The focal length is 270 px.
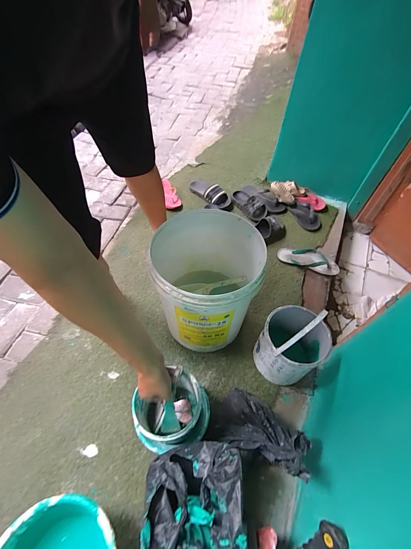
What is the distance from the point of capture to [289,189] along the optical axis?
140.8 cm

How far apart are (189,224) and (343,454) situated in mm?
685

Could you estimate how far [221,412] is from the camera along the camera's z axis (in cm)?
79.4

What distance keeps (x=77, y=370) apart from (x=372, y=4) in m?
1.800

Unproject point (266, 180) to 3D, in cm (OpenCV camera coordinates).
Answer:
(35.0, -53.9, 153.1)

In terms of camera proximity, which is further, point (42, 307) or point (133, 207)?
point (133, 207)

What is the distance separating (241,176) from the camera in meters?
1.600

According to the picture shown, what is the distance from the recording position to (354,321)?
1.093m

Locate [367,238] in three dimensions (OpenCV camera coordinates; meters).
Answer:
(0.856, -0.191, 1.413)

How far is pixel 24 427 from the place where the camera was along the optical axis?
30.20 inches

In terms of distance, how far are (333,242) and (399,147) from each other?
485 millimetres

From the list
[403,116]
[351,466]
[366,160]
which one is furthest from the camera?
[366,160]

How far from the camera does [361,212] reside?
54.96 inches

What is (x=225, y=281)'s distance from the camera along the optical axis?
86.4 cm

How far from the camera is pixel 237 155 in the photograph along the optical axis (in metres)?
1.796

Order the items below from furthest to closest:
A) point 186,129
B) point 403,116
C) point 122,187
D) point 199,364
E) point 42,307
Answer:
point 186,129 → point 122,187 → point 403,116 → point 42,307 → point 199,364

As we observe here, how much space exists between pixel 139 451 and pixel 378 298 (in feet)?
3.551

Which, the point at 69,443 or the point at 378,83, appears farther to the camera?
the point at 378,83

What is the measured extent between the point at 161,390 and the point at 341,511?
0.393 meters

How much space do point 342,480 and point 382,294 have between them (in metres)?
0.866

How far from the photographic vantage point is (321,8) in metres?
1.155

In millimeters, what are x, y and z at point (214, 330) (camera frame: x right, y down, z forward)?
(26, 156, 750)

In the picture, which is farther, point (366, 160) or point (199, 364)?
point (366, 160)
